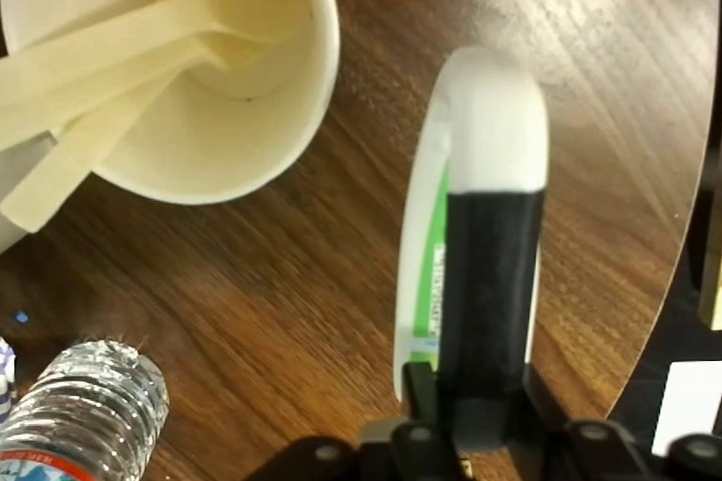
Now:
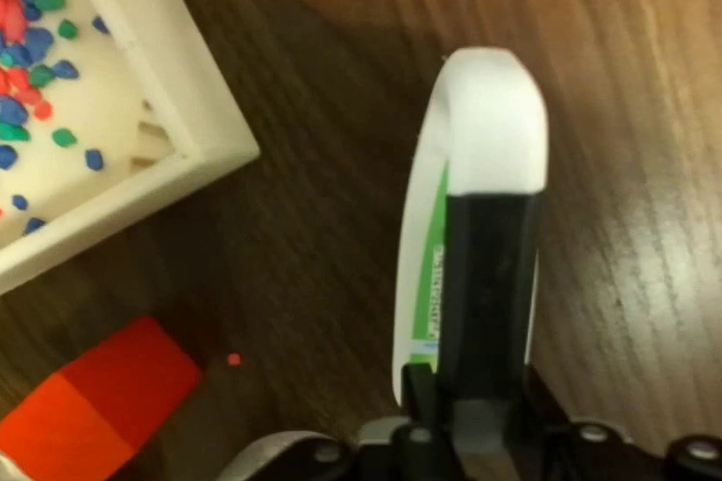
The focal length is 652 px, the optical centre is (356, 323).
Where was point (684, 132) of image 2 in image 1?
out of view
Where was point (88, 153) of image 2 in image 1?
out of view
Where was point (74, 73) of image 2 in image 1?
out of view
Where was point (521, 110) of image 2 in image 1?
moved
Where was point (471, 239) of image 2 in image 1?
moved
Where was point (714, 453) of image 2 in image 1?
on the gripper
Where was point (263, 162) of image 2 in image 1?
out of view
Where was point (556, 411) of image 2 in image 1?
on the gripper
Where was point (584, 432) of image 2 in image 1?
on the gripper
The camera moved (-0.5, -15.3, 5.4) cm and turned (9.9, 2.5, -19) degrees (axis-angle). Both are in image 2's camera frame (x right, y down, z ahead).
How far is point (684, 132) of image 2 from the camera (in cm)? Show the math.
Same point in image 1: out of view, so can't triangulate
Estimated depth ~ 19.3 cm
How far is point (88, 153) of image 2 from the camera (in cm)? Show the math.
Same point in image 1: out of view, so can't triangulate
Estimated depth ~ 20.1 cm
